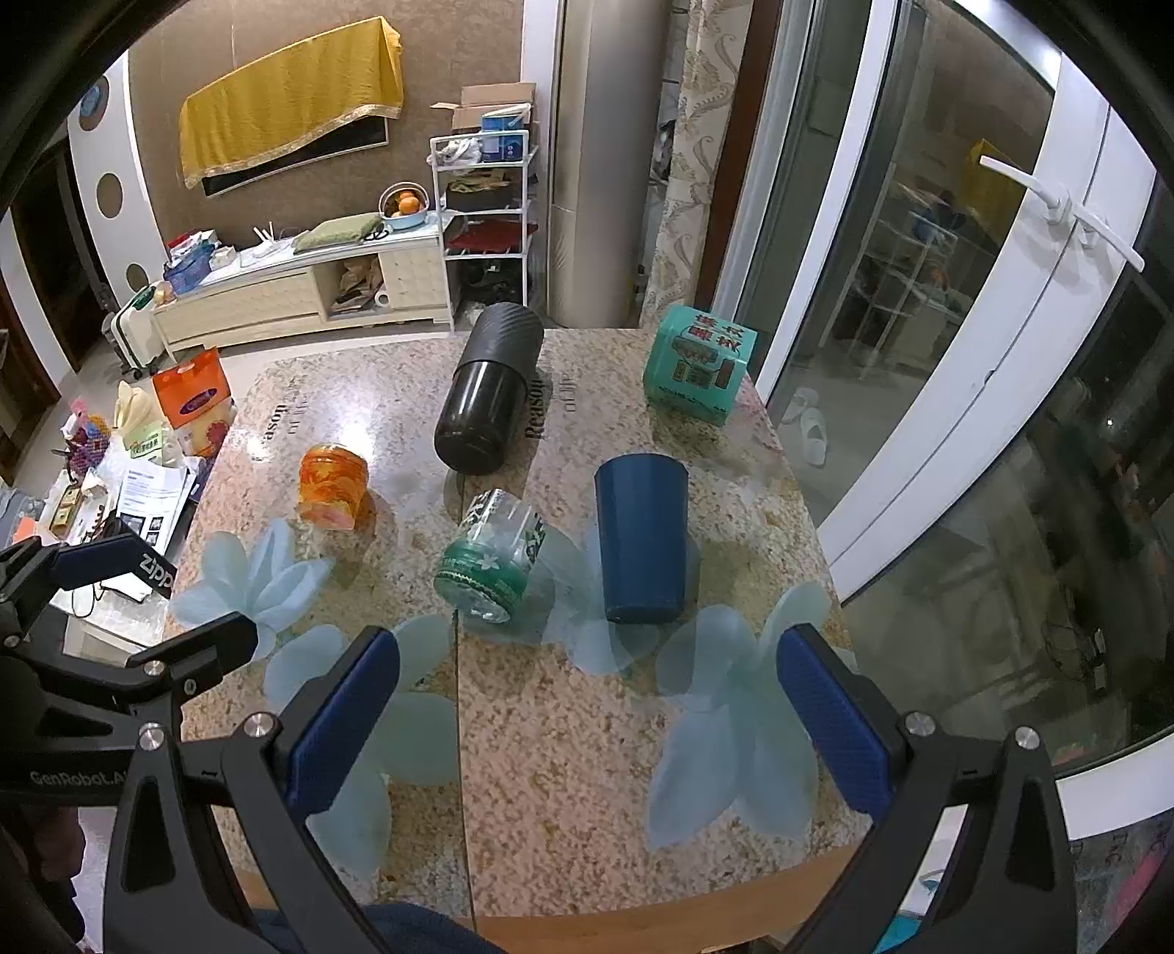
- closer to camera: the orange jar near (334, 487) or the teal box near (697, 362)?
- the orange jar
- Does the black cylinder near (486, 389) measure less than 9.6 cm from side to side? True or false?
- true
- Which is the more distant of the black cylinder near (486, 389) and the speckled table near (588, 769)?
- the black cylinder
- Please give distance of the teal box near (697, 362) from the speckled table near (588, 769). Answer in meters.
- 0.353 m
